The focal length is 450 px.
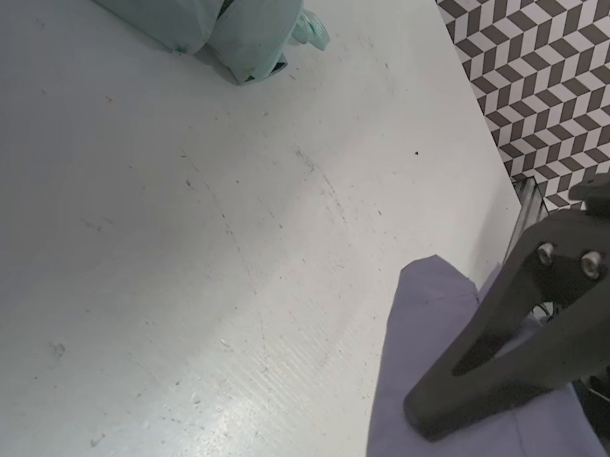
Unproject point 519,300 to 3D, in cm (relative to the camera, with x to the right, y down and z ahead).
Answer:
(6.5, 2.1, 12.5)

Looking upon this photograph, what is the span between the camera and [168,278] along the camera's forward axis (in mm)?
251

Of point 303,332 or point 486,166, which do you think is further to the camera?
point 486,166

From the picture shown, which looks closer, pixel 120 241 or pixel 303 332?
pixel 120 241

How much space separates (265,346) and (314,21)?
0.192 m

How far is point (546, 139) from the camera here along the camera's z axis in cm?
61.0

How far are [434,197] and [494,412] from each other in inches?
13.89

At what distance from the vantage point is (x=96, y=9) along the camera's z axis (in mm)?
262

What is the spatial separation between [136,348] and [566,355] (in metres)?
0.195

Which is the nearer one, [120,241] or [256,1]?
[120,241]

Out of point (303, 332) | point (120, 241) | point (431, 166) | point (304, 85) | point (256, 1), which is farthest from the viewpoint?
point (431, 166)

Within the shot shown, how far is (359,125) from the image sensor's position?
380 mm

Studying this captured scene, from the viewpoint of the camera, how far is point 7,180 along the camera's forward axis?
0.729 ft

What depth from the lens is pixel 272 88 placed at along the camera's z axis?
1.066 ft

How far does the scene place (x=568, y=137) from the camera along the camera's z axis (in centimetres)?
59.2

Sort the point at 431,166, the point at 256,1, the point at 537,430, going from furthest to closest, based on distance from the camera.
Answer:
the point at 431,166, the point at 256,1, the point at 537,430

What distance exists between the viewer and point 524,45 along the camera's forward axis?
564mm

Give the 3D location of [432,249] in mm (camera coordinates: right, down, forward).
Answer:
(122, 19, 417)

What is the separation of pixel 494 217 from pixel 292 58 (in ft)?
1.046

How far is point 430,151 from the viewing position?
1.484 ft

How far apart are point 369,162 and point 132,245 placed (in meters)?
0.195

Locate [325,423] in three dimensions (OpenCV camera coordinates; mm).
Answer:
(14, 118, 290)

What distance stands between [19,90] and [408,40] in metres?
0.341
